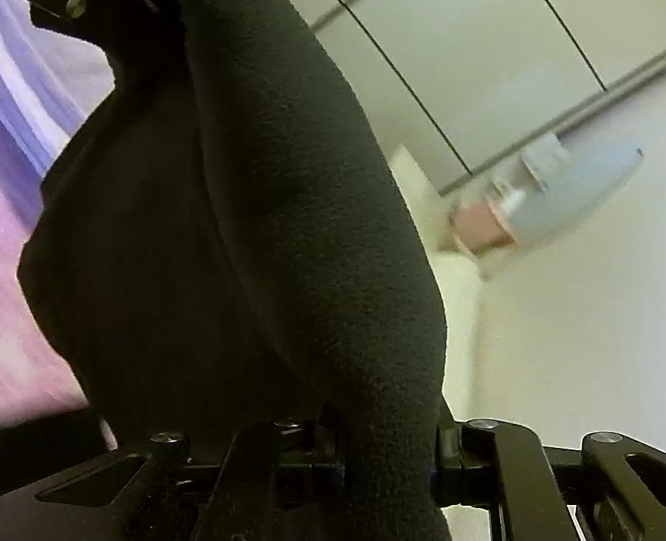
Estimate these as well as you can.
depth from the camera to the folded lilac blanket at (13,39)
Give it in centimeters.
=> 71.2
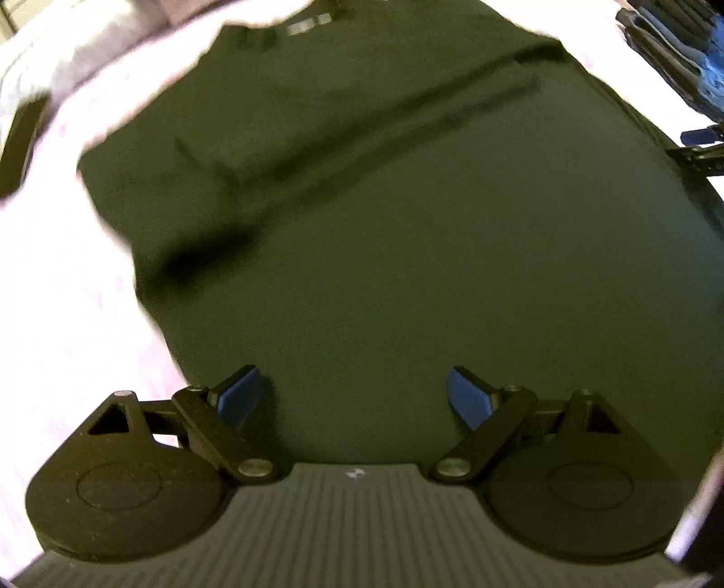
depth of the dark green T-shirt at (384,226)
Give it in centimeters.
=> 17.7
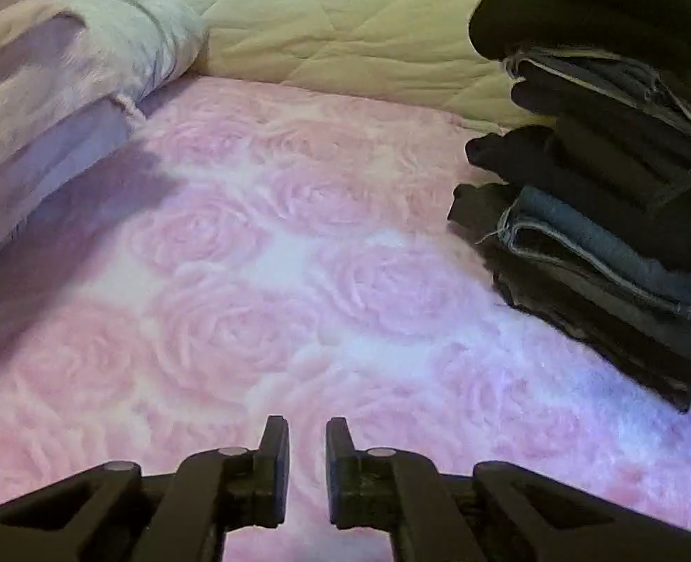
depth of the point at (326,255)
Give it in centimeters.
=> 43.0
